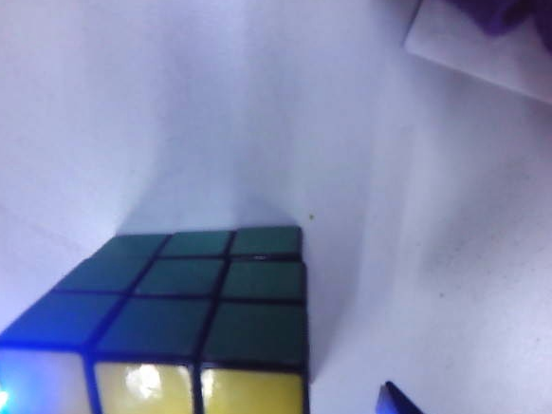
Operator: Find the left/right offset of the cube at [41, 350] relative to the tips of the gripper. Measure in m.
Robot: 0.029 m left.
